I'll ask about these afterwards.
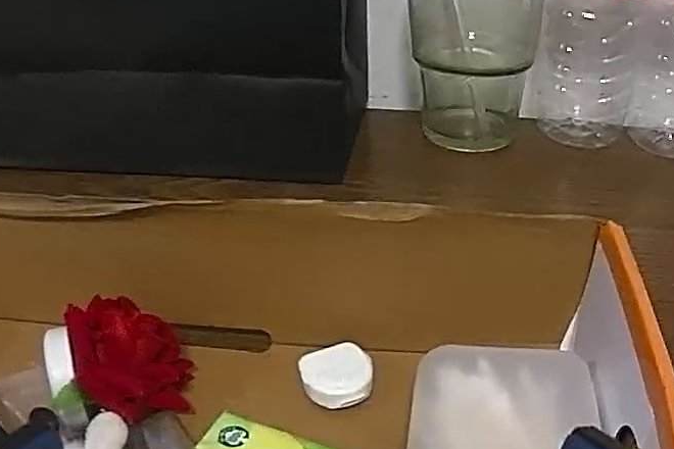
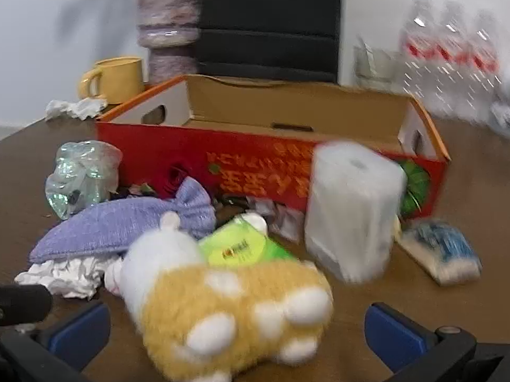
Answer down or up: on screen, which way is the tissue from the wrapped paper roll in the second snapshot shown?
down
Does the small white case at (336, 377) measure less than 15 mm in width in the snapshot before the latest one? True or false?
false
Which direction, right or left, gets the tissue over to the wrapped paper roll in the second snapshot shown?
right
